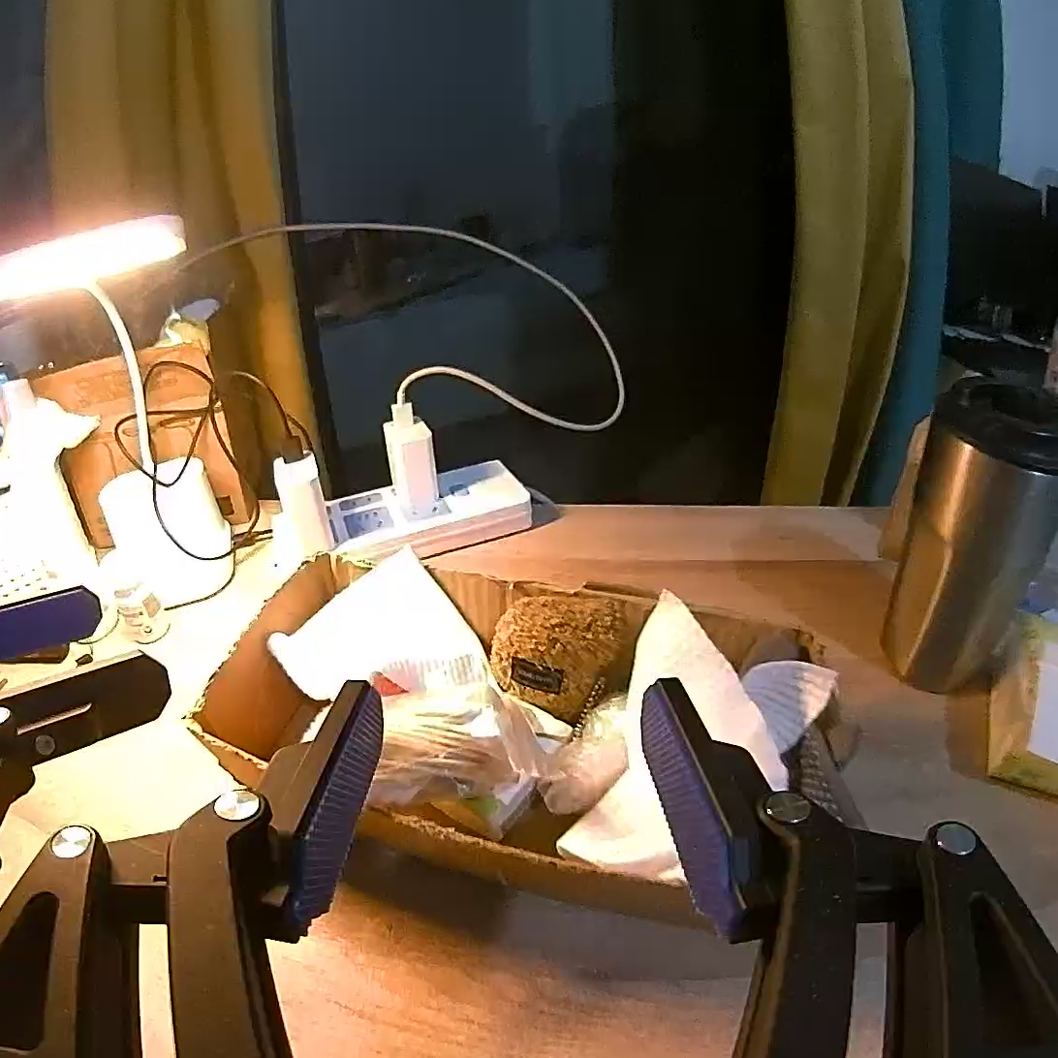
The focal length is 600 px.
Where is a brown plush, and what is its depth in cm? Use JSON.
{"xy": [554, 645], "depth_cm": 25.5}
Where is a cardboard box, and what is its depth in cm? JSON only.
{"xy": [253, 711], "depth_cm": 26.8}
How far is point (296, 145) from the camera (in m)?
0.551
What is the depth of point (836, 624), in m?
0.334
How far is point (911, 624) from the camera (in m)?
0.277
